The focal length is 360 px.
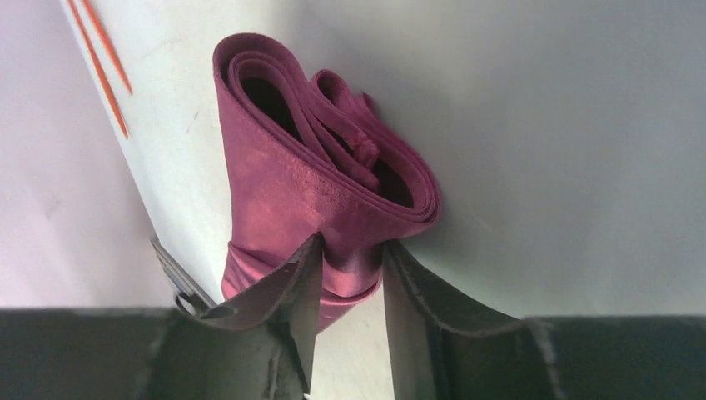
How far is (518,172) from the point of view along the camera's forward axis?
0.10m

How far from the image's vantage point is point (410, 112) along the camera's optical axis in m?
0.12

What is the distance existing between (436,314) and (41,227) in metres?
0.73

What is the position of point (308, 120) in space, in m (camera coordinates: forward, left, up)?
(0.122, 0.016, 0.027)

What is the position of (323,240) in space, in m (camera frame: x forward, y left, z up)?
(0.139, 0.013, -0.015)

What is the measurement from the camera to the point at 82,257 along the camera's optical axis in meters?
0.63

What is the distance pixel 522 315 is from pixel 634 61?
0.258ft

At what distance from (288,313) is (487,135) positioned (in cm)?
7.0

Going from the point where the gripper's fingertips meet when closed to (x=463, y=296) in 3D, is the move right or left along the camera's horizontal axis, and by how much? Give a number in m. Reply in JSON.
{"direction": "right", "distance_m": 0.028}

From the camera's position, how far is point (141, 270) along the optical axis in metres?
0.70

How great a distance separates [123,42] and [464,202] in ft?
1.17

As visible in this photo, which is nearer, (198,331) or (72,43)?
(198,331)

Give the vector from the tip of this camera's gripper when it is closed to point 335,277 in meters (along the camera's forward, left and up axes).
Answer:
(0.002, 0.007, -0.016)

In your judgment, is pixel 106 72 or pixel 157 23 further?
pixel 106 72

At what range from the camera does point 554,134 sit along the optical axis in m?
0.09

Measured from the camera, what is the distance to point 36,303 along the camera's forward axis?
0.60 metres

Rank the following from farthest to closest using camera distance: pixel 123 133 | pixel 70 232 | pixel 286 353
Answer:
1. pixel 70 232
2. pixel 123 133
3. pixel 286 353

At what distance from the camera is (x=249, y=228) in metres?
0.17

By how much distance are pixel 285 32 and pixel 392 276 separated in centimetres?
10.8

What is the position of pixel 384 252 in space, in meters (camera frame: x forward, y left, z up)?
(0.142, -0.011, -0.021)

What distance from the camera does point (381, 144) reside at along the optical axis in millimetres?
122

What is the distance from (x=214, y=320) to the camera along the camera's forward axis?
6.5 cm

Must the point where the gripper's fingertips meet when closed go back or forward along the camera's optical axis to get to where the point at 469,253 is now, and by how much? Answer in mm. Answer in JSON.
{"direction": "back", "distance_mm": 28}

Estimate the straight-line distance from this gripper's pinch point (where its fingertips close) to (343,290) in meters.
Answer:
0.02

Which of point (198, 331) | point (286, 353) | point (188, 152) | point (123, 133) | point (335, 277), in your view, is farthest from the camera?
point (123, 133)

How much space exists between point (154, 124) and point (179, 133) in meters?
0.07

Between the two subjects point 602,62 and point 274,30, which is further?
point 274,30
